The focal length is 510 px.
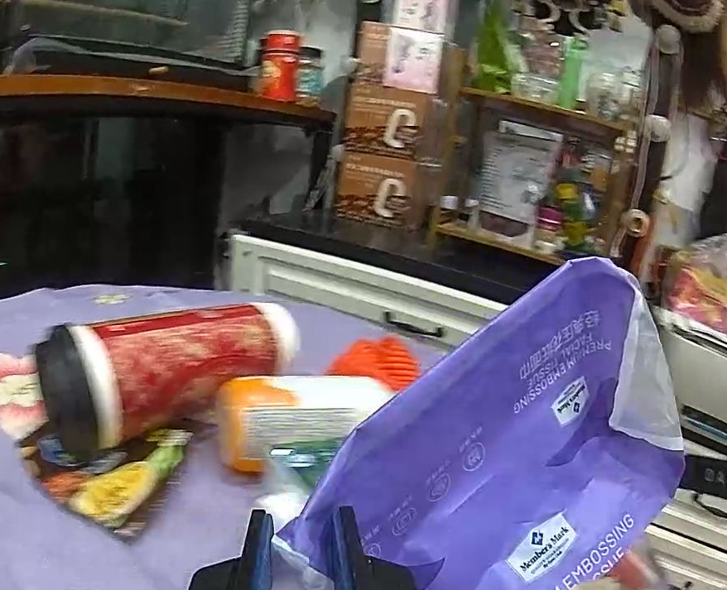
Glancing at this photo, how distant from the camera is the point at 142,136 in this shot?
142.1 centimetres

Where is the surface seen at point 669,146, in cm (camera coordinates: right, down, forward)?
(63.9, -34.0, 89.7)

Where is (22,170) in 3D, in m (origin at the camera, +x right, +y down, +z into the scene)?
(-1.181, -0.508, 1.491)

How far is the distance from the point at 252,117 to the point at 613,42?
0.809m

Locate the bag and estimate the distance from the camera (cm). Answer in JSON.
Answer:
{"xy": [502, 451], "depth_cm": 14.9}

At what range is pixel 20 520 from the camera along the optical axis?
20.9 cm

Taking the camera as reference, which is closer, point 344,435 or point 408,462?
point 408,462

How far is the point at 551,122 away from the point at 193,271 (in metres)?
1.053

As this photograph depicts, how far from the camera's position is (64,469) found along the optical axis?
0.830ft

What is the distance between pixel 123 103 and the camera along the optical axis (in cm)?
69.7

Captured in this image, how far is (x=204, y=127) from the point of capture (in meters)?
1.350

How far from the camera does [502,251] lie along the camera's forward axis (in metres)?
1.008

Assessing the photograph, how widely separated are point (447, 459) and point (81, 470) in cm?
23.2

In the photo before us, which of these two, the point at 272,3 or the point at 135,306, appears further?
the point at 272,3

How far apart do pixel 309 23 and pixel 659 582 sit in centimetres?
136.5

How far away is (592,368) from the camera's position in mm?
160

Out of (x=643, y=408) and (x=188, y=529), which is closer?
(x=643, y=408)

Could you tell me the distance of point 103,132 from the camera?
148.7cm
